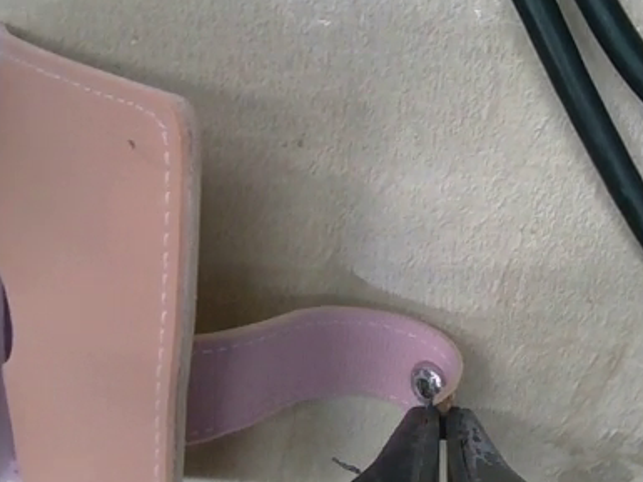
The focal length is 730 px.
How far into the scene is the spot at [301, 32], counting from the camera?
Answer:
14.3 centimeters from the camera.
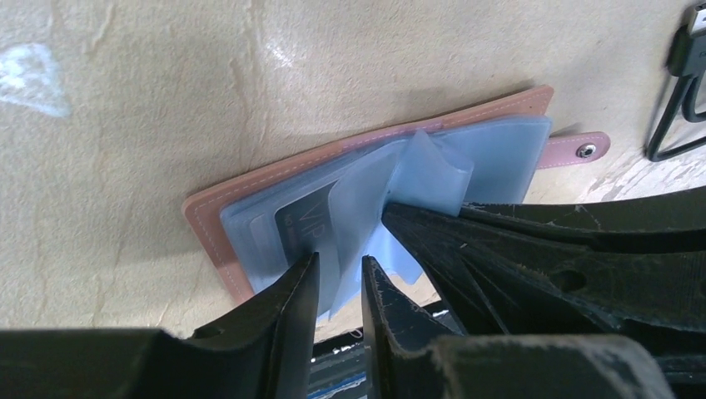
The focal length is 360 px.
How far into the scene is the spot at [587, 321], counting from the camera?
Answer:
10.0 centimeters from the camera.
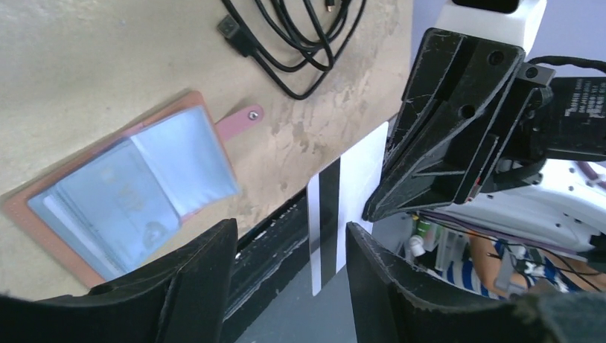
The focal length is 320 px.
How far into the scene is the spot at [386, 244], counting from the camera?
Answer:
80.9 centimeters from the camera.
